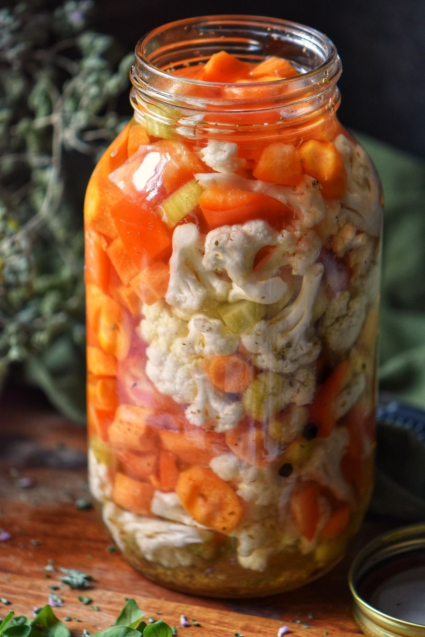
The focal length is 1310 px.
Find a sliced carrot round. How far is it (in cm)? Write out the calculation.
Location: (209, 499)
Endpoints: (182, 472), (236, 525)
Apparent size = √((236 - 182)² + (525 - 472)²) = 76 px
True size ≈ 3.0 cm
Distance from the camera = focal length × true size / apparent size = 1310 × 3.0 / 76 = 51.7 cm
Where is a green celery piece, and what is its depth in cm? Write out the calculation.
Location: (241, 315)
Endpoints: (220, 317), (266, 311)
Apparent size = √((266 - 220)² + (317 - 311)²) = 46 px
True size ≈ 1.7 cm
Distance from the camera = focal length × true size / apparent size = 1310 × 1.7 / 46 = 48.4 cm
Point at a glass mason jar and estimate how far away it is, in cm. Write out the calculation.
Location: (232, 315)
Endpoints: (227, 596), (236, 16)
Apparent size = √((236 - 227)² + (596 - 16)²) = 580 px
True size ≈ 22.5 cm
Distance from the camera = focal length × true size / apparent size = 1310 × 22.5 / 580 = 50.8 cm
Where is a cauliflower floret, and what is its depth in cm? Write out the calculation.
Location: (284, 194)
Endpoints: (197, 173), (325, 207)
Apparent size = √((325 - 197)² + (207 - 173)²) = 132 px
True size ≈ 4.9 cm
Distance from the camera = focal length × true size / apparent size = 1310 × 4.9 / 132 = 48.6 cm
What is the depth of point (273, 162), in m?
0.48
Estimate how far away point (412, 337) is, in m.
0.68
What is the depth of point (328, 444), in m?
0.52
